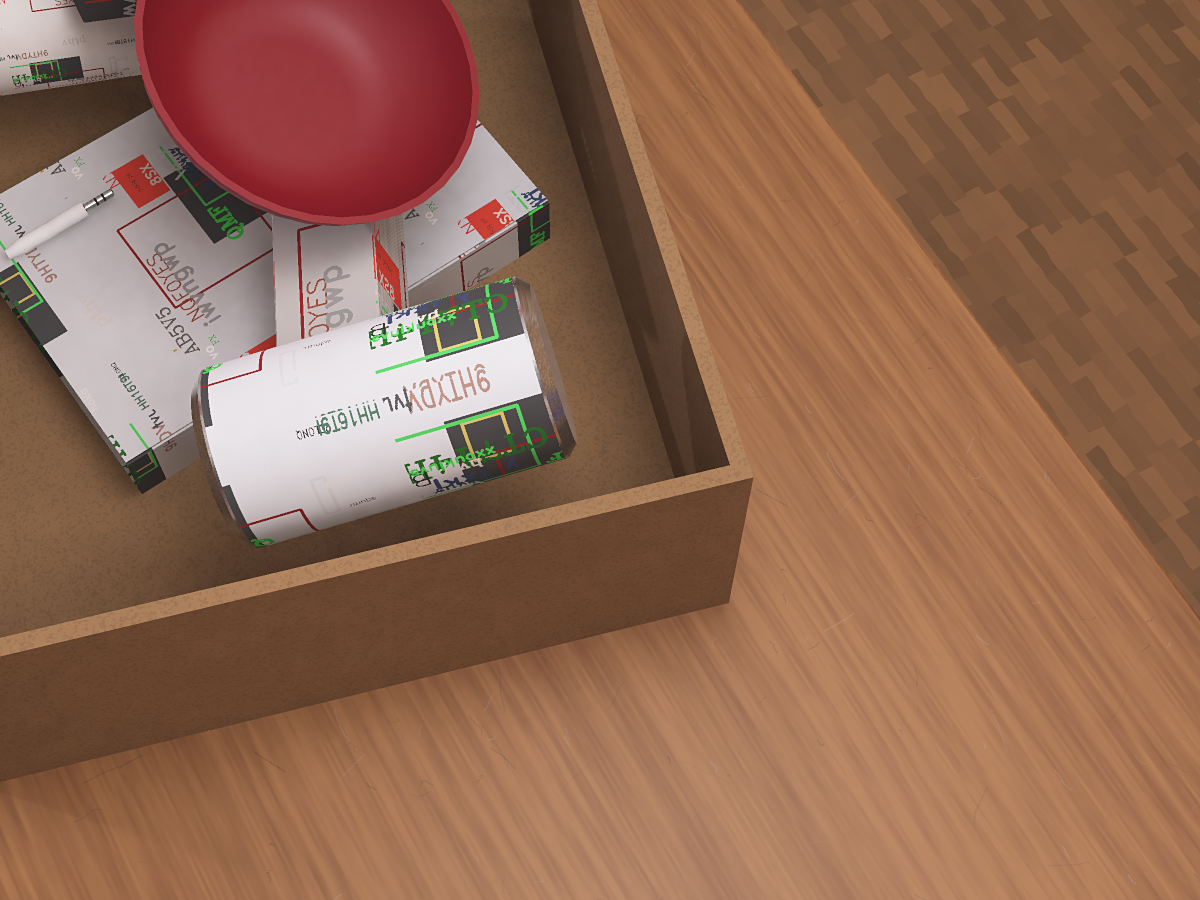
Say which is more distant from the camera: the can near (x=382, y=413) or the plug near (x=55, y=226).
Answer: plug
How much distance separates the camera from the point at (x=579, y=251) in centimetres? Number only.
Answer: 83.6
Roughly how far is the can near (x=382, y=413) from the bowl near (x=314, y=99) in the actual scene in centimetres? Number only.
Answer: 18.3
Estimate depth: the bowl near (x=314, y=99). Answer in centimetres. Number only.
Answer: 75.9
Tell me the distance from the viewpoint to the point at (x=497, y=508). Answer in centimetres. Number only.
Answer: 78.2
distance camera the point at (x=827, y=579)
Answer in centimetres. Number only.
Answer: 77.3
